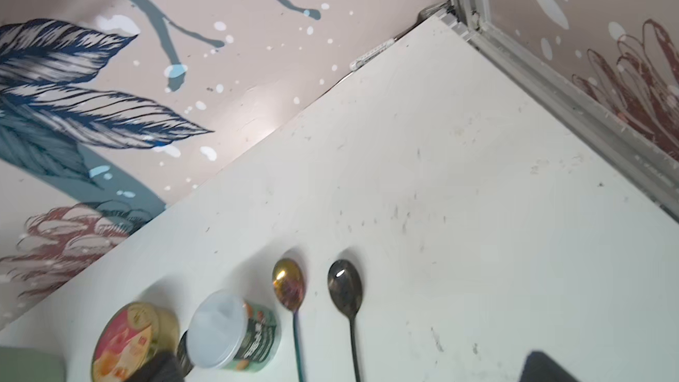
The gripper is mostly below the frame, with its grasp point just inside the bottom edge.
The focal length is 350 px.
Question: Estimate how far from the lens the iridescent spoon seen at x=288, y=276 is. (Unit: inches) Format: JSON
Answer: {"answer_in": 15.2}

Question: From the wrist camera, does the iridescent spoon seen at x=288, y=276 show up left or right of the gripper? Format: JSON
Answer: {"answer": "left"}

